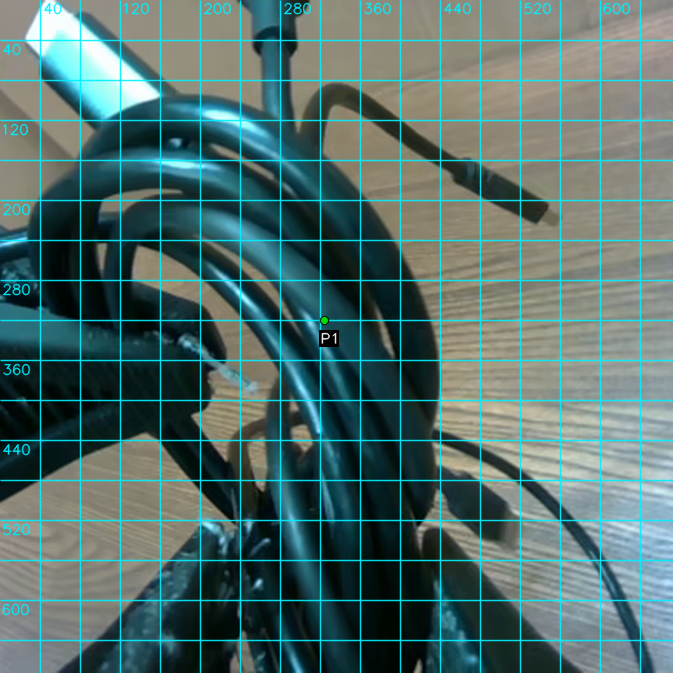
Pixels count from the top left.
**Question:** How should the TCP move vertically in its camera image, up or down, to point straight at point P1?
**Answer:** Up

